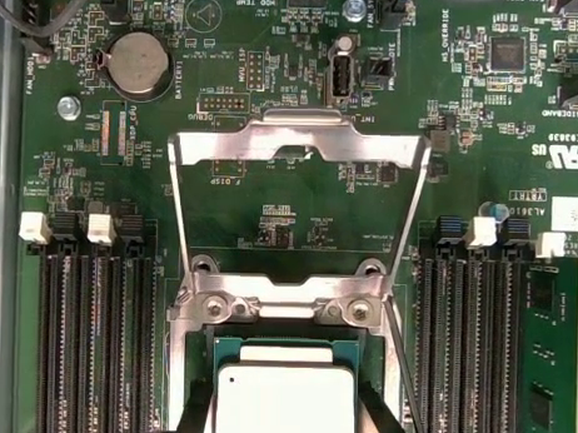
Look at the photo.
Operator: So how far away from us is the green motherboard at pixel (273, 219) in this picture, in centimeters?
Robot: approx. 16.7 centimeters
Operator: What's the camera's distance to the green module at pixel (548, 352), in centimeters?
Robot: approx. 15.0 centimeters
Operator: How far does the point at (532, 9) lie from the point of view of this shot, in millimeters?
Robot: approx. 176 millimeters
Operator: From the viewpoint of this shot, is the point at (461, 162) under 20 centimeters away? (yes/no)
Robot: yes
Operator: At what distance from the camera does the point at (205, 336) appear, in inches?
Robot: approx. 6.3 inches
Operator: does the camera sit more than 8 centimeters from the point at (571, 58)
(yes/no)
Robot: yes
